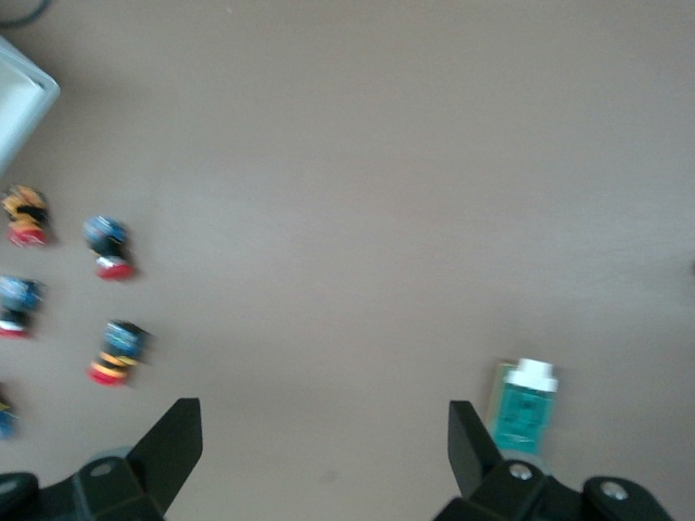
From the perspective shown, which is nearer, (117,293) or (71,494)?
(71,494)

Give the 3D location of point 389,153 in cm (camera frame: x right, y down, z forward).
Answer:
(4.5, -13.2, 49.6)

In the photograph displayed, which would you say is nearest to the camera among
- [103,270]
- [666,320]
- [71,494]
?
[71,494]

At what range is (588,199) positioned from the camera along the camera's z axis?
0.449 m

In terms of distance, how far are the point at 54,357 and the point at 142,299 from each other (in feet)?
0.506

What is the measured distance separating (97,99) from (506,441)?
0.675 m

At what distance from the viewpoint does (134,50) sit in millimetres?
579

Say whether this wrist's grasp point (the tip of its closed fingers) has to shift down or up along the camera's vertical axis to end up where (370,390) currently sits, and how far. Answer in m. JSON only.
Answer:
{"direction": "down", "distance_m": 0.080}

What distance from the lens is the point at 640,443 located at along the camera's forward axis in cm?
42.0

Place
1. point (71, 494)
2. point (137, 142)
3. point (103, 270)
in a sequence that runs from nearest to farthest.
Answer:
point (71, 494) < point (103, 270) < point (137, 142)

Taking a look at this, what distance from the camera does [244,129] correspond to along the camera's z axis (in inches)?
21.07

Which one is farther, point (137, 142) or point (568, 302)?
point (137, 142)

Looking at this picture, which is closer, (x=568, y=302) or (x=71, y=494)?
(x=71, y=494)

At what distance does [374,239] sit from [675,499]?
0.398 m

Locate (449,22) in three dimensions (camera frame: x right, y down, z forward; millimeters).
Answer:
(116, -288, 495)

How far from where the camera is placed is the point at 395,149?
49.5 centimetres

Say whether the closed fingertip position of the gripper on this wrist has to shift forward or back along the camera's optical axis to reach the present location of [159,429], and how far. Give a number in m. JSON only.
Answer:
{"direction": "back", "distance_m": 0.037}

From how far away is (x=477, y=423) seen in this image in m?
0.130

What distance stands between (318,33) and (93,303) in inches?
18.07

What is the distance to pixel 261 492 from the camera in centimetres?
49.2

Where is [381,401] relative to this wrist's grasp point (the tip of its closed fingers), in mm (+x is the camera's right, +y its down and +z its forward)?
(45, 91, 309)

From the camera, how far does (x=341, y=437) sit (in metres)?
0.479

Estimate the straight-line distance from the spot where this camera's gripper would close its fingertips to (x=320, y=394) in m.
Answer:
0.336

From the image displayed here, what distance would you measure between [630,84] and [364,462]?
507 mm

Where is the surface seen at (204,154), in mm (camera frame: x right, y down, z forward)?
(-189, -143, 543)

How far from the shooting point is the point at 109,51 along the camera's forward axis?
0.587m

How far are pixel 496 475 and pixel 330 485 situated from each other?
1.399ft
